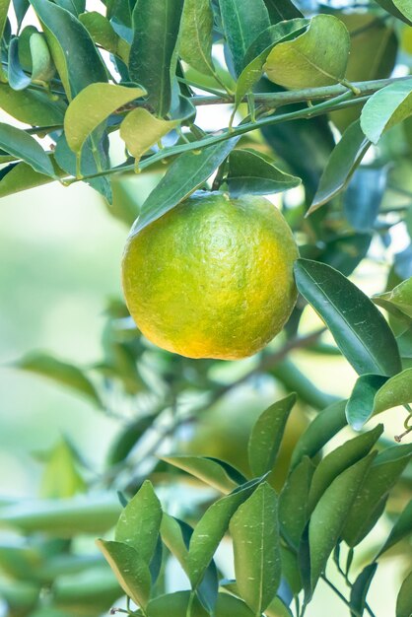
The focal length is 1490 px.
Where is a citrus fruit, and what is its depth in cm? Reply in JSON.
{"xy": [211, 277], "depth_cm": 57.4}
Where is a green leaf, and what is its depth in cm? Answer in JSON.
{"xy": [333, 514], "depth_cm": 58.2}
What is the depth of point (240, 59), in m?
0.55
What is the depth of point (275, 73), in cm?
52.7
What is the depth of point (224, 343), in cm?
58.6
